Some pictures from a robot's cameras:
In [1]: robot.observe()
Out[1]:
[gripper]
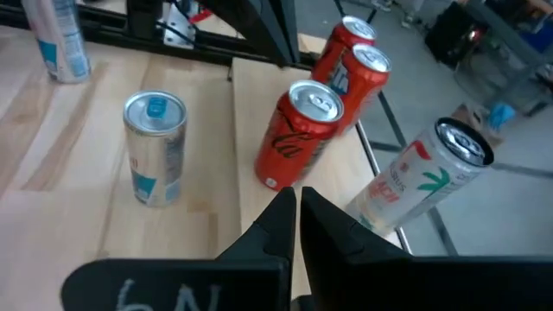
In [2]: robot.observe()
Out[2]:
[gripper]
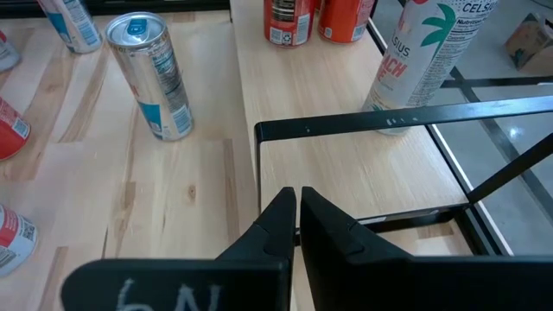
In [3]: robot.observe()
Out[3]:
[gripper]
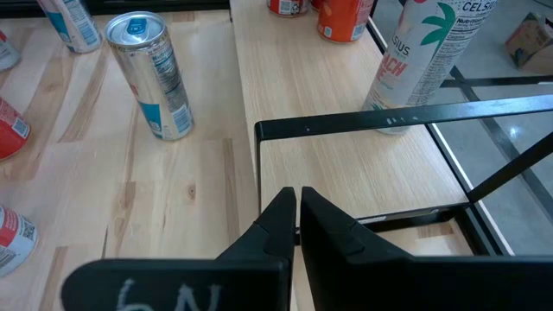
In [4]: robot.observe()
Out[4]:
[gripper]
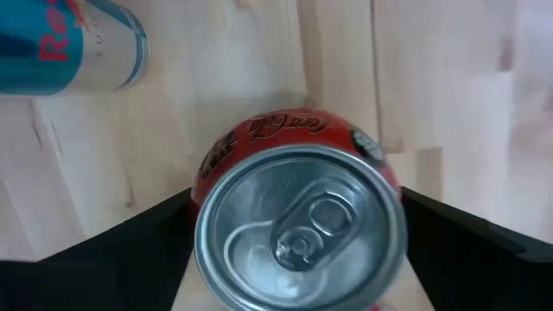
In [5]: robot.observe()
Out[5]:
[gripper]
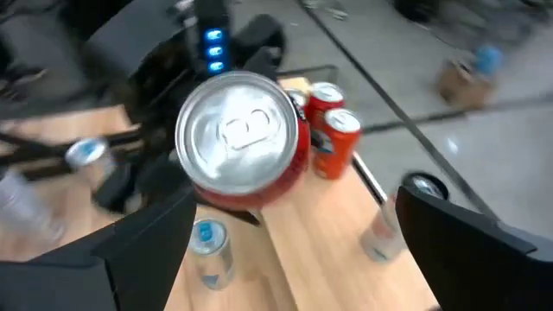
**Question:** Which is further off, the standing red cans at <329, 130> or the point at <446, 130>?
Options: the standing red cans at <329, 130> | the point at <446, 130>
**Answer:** the point at <446, 130>

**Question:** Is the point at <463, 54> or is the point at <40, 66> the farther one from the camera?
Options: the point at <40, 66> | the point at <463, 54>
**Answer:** the point at <463, 54>

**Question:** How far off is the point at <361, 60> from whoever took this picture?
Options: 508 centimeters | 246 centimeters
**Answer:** 246 centimeters

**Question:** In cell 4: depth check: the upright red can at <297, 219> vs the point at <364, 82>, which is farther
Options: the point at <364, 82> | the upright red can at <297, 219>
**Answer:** the point at <364, 82>

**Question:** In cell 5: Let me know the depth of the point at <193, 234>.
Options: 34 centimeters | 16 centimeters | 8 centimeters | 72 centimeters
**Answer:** 34 centimeters

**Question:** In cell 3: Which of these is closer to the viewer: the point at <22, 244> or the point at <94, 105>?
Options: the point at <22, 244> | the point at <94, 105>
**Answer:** the point at <22, 244>

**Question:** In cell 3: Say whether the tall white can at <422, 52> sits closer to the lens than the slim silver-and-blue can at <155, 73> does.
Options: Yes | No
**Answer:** Yes

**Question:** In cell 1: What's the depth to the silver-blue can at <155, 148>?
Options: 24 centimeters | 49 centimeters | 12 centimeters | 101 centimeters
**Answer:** 24 centimeters

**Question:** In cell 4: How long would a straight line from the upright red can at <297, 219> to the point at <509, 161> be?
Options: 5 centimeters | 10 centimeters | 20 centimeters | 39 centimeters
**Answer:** 20 centimeters

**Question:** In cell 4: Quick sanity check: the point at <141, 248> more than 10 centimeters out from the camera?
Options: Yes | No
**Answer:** No

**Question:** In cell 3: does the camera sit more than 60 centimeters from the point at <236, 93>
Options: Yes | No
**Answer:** No

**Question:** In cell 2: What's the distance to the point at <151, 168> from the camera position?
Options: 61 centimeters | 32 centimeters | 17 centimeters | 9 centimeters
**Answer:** 32 centimeters

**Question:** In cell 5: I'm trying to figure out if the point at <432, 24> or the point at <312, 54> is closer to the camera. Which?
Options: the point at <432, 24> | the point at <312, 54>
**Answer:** the point at <312, 54>

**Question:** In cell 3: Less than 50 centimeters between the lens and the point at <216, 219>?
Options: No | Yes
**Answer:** Yes

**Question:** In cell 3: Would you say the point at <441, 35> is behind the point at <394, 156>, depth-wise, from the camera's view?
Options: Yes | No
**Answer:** No

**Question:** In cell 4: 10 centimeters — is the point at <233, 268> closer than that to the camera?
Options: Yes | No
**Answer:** Yes

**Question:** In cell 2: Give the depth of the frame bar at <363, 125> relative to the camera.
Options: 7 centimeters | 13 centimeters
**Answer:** 13 centimeters

